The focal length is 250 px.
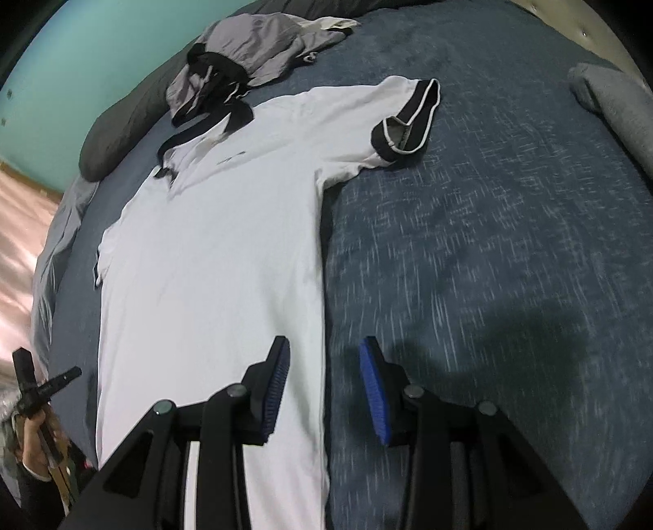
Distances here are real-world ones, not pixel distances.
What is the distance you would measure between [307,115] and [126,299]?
379 mm

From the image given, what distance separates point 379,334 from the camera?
0.158 metres

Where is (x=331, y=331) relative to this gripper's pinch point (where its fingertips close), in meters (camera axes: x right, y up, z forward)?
(0.004, 0.000, 0.046)

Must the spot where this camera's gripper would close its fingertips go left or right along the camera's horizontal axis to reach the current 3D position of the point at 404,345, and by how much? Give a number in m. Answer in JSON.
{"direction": "right", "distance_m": 0.049}

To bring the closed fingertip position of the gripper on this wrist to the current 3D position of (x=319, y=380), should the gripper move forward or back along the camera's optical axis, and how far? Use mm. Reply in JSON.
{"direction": "forward", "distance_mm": 31}

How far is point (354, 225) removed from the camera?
0.659 ft

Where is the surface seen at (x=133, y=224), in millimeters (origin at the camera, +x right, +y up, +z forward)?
(-365, 107, 369)

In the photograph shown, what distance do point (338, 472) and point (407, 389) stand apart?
0.331 feet

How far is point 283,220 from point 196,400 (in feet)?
0.631

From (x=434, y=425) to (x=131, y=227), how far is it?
1.733ft

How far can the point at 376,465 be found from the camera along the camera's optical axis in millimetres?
122

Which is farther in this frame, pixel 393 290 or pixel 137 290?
pixel 137 290

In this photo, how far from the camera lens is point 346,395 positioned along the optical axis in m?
0.150

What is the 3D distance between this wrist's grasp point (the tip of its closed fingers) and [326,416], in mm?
58

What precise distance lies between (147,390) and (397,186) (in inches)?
14.06

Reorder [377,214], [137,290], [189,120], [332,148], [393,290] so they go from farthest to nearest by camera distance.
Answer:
[189,120], [137,290], [332,148], [377,214], [393,290]

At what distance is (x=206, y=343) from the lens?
214 mm

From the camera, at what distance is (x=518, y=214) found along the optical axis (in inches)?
5.52

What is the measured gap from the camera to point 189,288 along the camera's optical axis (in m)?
0.249

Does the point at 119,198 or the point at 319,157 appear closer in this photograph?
the point at 319,157

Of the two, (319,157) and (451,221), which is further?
(319,157)

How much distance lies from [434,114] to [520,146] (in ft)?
0.323

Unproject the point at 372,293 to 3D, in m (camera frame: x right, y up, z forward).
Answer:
(0.033, -0.010, 0.173)

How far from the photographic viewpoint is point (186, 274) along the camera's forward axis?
0.845 ft

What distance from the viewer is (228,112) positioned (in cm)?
37.7

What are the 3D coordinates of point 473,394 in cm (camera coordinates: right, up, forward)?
(8.8, -6.8, 11.9)

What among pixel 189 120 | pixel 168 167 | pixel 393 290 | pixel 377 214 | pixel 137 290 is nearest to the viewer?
pixel 393 290
